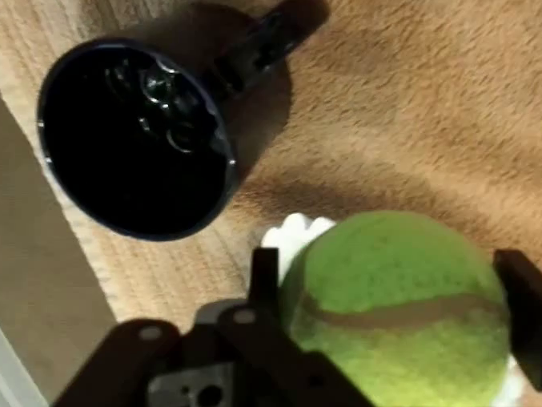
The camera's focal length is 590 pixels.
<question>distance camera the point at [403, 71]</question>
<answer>Approximately 28 cm</answer>
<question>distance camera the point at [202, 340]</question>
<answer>Approximately 12 cm</answer>
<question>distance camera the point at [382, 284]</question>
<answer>Approximately 14 cm</answer>
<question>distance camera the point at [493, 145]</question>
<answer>Approximately 28 cm</answer>
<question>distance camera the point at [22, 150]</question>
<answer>Approximately 140 cm</answer>
